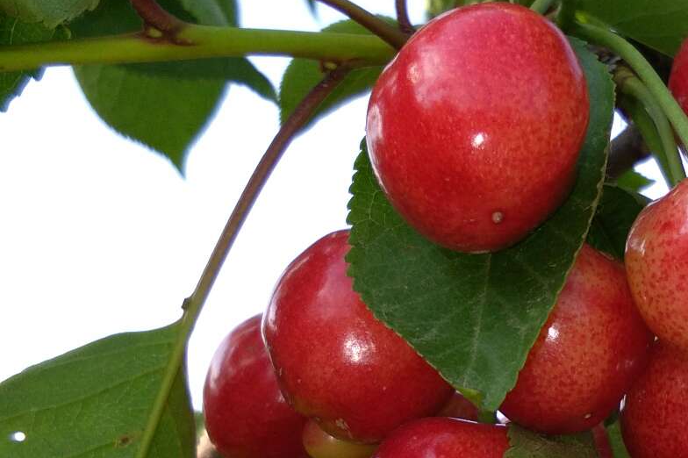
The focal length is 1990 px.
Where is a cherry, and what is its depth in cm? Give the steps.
Pixel: (480, 125)
Edges: (440, 243), (514, 5)
Size in pixels = sqrt((514 - 440)^2 + (243 - 5)^2) = 249 px
Actual size ≈ 2.3 cm
Depth = focal length * actual size / size in pixels = 1990 * 2.3 / 249 = 18.4 cm
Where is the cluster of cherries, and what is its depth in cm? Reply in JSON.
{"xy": [593, 340], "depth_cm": 18.6}
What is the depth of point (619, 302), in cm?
18.9
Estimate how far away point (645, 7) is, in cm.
23.8
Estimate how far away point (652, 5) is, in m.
0.237
